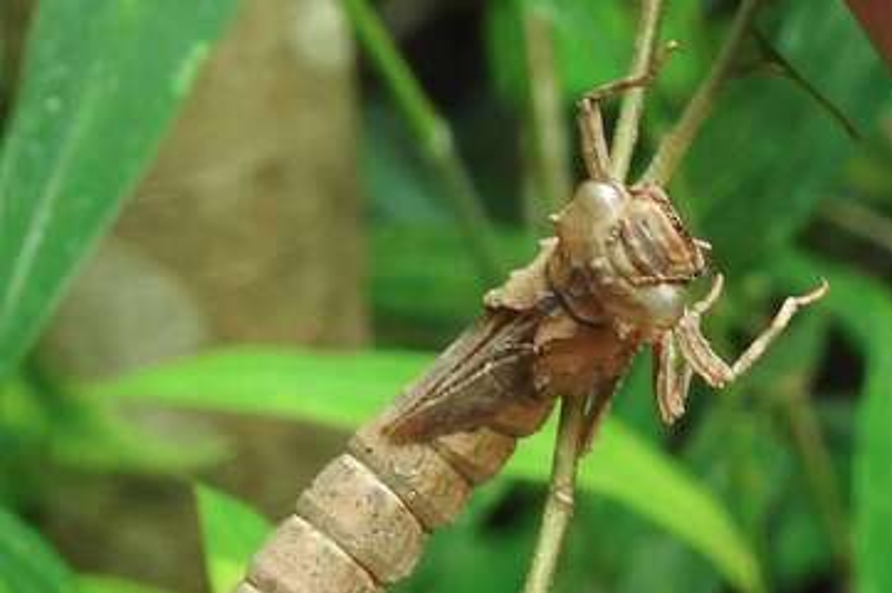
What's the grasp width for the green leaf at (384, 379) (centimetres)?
0.8 cm.
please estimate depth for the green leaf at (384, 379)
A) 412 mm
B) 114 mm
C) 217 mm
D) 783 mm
C
